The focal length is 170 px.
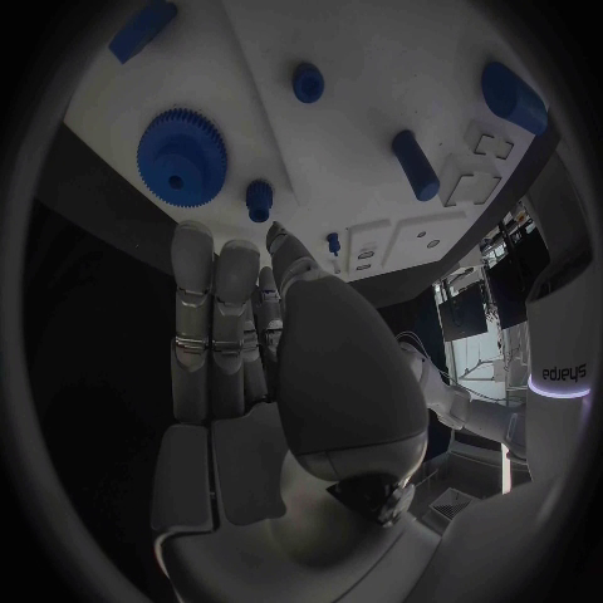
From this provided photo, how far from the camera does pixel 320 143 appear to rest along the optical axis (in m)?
0.085

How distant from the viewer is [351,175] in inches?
4.18

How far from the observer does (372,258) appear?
24.1cm

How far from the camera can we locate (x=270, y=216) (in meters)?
0.154

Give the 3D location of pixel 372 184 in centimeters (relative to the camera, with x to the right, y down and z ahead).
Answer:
(5.9, -7.4, 11.3)

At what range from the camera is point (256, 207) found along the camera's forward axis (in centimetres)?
11.5

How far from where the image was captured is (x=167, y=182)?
0.076 meters

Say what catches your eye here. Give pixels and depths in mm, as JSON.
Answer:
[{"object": "toothed blue gear", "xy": [181, 151], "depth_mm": 66}, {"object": "small blue peg", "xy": [260, 194], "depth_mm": 115}]

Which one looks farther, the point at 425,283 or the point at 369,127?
the point at 425,283

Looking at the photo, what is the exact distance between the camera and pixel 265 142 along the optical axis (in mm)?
91

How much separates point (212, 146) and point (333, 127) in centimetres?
7.1

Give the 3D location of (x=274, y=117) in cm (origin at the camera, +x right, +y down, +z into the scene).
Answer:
(-1.2, -7.7, 6.8)

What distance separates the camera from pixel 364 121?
0.071m

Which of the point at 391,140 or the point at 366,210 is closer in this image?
the point at 391,140

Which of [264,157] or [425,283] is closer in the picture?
[264,157]

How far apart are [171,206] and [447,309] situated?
1.974 metres

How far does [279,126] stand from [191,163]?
5.3 cm

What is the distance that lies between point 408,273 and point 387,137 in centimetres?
34.4
